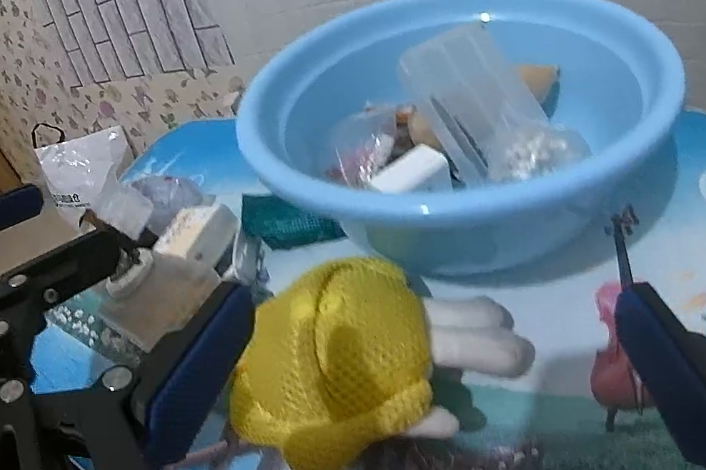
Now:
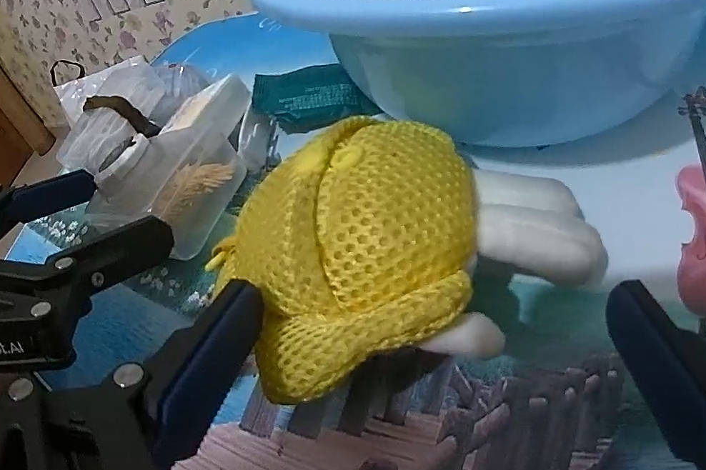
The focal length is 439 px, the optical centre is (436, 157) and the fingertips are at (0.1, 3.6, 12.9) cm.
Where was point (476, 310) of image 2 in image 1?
[437, 405]
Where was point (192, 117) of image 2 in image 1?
[187, 243]
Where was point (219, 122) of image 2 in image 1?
[213, 247]
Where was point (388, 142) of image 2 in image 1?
[359, 290]
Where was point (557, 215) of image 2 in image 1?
[491, 330]
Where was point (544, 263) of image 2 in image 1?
[482, 365]
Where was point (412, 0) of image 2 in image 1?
[377, 197]
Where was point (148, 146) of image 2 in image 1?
[152, 267]
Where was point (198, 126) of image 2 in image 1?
[194, 253]
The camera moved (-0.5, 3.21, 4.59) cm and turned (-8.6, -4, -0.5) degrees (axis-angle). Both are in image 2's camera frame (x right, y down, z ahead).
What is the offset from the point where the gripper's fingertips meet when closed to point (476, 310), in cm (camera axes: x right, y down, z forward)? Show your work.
Match in image 1: (437, 405)
Lens distortion: too large to triangulate
Depth ≈ 15.0 cm
Right of the camera ≈ 1.4 cm
Down from the camera ≈ 5.5 cm
Offset = (right, down, depth) - fingertips = (1.4, 5.5, 15.0) - (0.1, 3.6, 12.9) = (1.3, 1.9, 2.1) cm
Between the fingers? no
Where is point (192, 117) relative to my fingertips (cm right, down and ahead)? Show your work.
Match in image 1: (187, 243)
Lens distortion: too large to triangulate
Depth ≈ 20.8 cm
Right of the camera ≈ -13.0 cm
Down from the camera ≈ -2.1 cm
Offset = (right, down, depth) - fingertips = (-13.0, -2.1, 20.8) - (0.1, 3.6, 12.9) = (-13.1, -5.7, 7.9) cm
Between the fingers? no
